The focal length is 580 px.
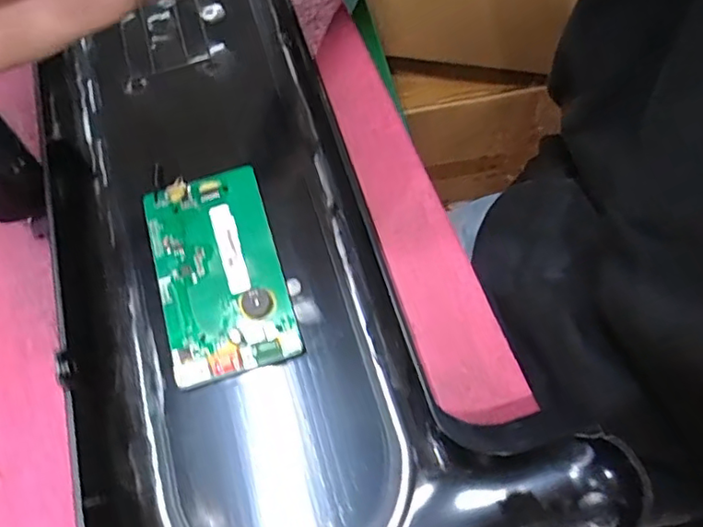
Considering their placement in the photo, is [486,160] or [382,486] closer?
[382,486]

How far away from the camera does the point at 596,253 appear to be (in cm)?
41.4

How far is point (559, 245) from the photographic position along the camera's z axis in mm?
452

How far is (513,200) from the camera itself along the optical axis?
1.696ft

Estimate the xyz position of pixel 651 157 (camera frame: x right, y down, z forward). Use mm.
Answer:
(180, -64, 348)

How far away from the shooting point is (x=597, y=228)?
420mm

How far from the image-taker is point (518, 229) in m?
0.49

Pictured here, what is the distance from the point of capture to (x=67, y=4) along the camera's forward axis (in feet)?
0.74

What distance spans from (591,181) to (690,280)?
0.393 feet

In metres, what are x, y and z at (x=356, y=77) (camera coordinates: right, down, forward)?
(0.003, -0.111, 0.348)

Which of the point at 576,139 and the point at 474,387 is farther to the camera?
the point at 576,139

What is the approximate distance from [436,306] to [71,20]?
0.655 feet

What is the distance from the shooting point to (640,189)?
1.192ft

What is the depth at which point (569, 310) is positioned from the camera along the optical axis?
418 mm

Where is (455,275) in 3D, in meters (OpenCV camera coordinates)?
(0.052, 0.006, 0.292)

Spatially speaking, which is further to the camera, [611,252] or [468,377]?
[611,252]

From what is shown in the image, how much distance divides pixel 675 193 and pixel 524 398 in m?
0.16

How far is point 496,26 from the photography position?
0.63 m

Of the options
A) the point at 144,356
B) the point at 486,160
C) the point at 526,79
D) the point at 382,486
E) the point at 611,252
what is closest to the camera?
the point at 382,486

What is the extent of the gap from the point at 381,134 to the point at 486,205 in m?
0.24

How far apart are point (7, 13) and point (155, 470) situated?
197 millimetres

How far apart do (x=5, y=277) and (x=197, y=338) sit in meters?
0.11

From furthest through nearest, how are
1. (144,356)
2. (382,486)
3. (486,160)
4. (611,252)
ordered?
(486,160), (611,252), (144,356), (382,486)
